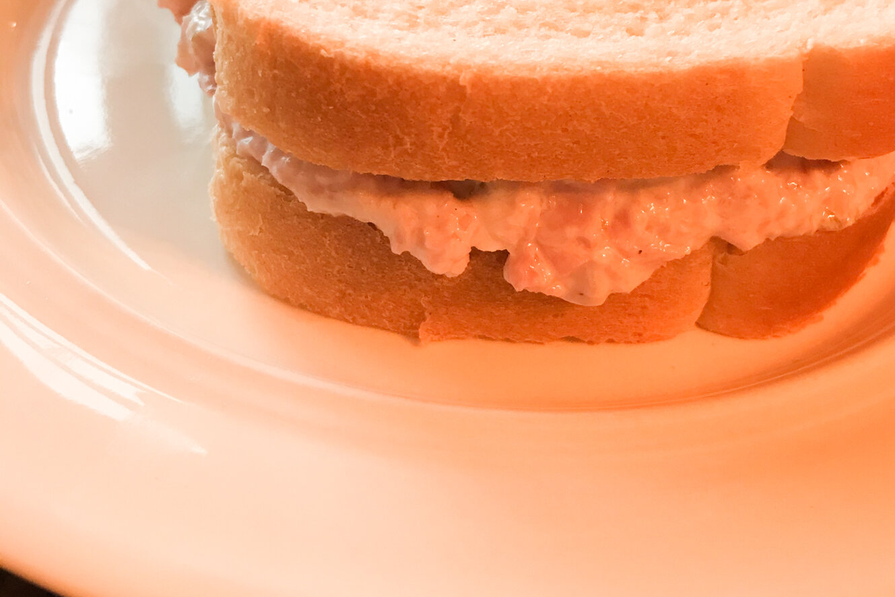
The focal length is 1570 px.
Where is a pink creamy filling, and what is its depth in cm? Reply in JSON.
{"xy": [539, 214], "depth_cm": 23.1}
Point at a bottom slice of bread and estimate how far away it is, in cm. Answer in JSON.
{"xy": [505, 312], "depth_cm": 23.9}
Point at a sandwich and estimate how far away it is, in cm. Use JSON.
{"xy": [551, 5], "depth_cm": 24.0}
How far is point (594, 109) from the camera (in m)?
0.221
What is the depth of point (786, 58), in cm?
22.8
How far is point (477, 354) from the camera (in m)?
0.238
